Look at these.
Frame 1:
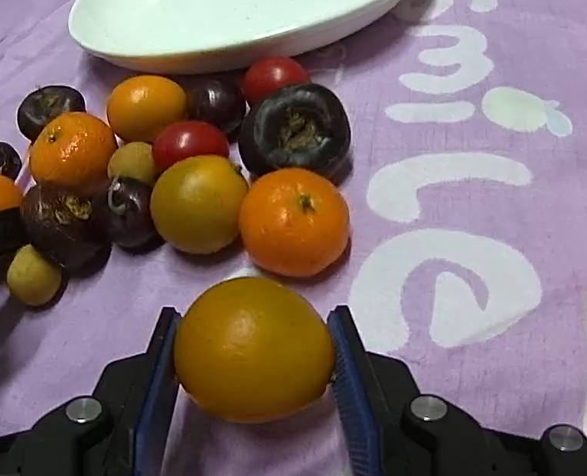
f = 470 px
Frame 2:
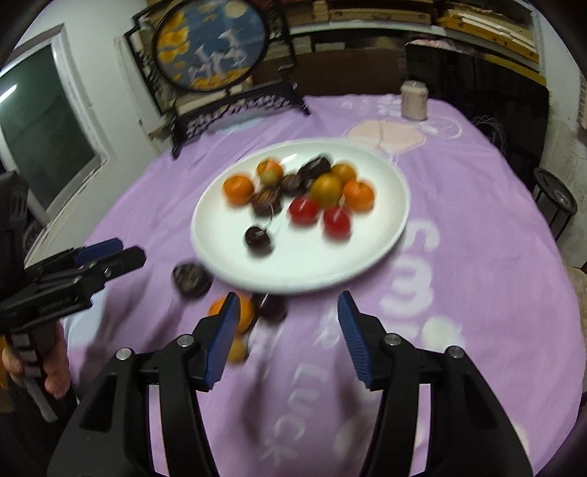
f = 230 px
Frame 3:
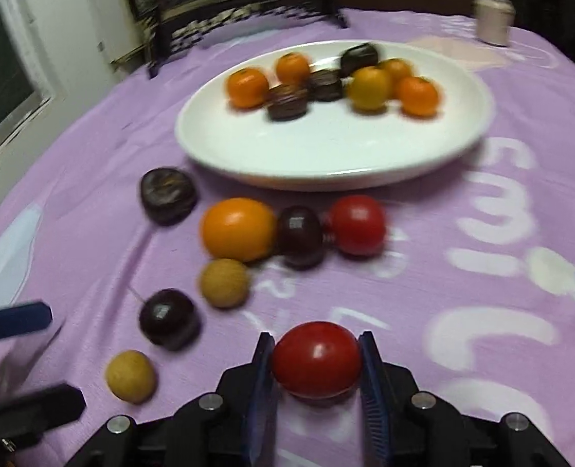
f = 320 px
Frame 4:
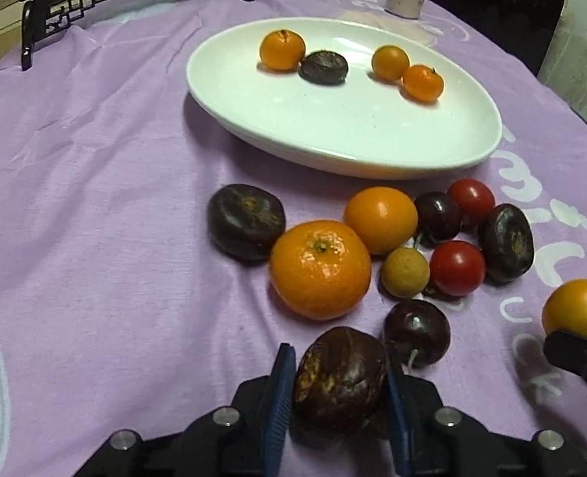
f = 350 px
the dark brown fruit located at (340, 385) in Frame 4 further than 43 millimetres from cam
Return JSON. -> {"value": true}
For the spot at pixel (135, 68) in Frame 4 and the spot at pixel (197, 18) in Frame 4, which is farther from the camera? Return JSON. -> {"value": "spot at pixel (197, 18) in Frame 4"}
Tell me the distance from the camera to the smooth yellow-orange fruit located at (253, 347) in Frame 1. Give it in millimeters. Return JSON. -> {"value_mm": 97}
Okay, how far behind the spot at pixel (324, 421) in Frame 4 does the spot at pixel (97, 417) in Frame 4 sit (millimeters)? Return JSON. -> {"value_mm": 22}
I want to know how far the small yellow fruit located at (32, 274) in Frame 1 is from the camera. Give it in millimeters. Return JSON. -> {"value_mm": 169}
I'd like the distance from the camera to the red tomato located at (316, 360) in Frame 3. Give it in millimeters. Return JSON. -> {"value_mm": 98}
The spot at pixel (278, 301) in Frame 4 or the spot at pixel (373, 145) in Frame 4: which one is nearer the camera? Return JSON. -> {"value": "spot at pixel (278, 301) in Frame 4"}
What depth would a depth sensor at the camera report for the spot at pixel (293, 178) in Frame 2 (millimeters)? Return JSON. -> {"value_mm": 276}
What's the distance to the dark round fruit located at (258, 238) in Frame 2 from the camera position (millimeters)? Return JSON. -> {"value_mm": 225}
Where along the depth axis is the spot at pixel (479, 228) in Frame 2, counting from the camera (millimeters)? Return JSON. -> {"value_mm": 194}
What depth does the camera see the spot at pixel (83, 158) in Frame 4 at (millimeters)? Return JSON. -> {"value_mm": 207}
